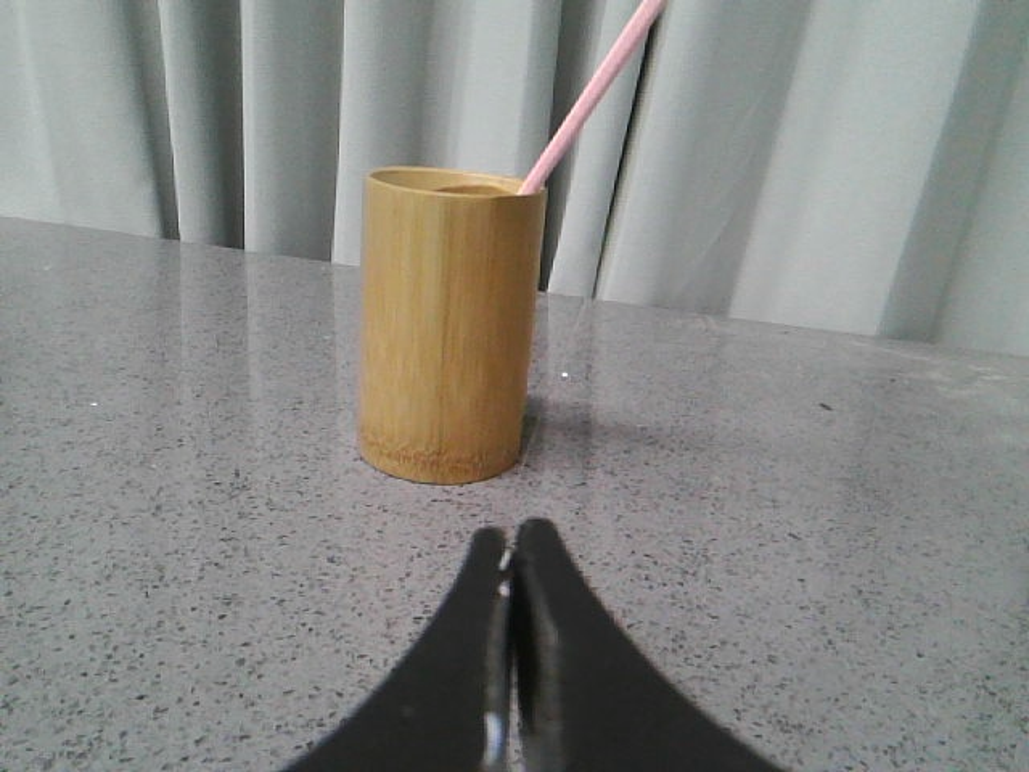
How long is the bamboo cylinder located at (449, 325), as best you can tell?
148 mm
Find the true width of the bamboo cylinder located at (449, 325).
73 mm
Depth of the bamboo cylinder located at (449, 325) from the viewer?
324 mm
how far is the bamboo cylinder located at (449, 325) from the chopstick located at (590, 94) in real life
109 mm
